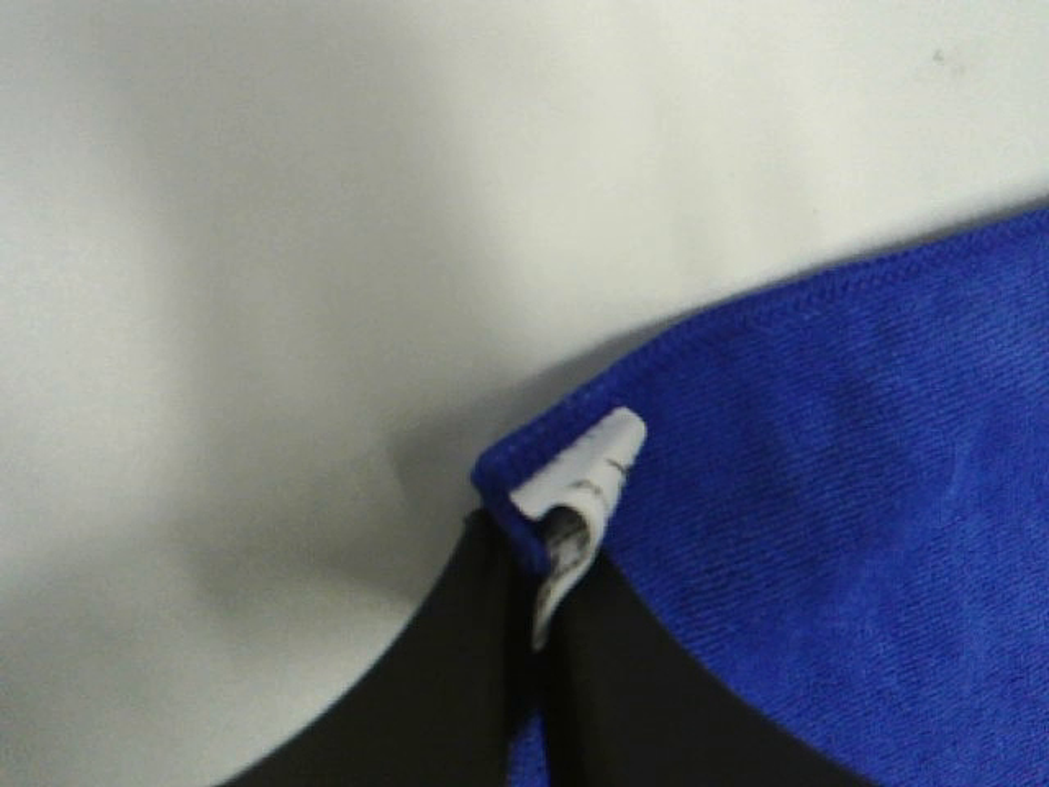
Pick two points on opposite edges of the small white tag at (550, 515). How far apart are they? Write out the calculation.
Physical span ≈ 1.4 cm
Edge pixels: (511, 499), (602, 537)
Span in pixels = √((602 - 511)² + (537 - 499)²) = 99 px
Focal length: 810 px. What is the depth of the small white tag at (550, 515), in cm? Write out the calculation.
Distance from the camera = focal length × physical span / span in pixels = 810 × 1.4 / 99 = 11.5 cm
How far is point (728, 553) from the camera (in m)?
0.128
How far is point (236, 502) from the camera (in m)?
0.110
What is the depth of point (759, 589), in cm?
12.9
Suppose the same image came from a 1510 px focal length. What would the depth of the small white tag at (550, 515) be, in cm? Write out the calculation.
Distance from the camera = focal length × physical span / span in pixels = 1510 × 1.4 / 99 = 21.4 cm
